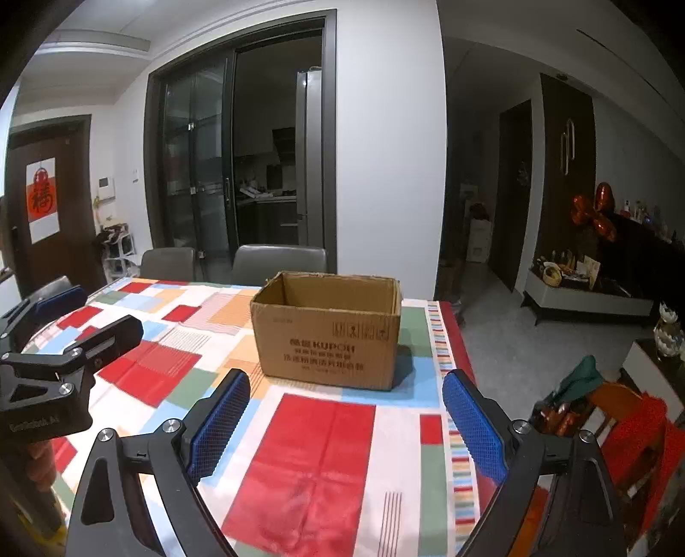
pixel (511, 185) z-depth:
2.44 metres
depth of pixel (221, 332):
0.59 metres
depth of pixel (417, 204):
1.34 metres
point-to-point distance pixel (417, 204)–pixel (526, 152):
1.87 metres
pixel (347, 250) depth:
1.53 metres
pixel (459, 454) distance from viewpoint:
0.30 metres
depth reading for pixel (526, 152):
1.96 metres
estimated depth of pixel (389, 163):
1.27 metres
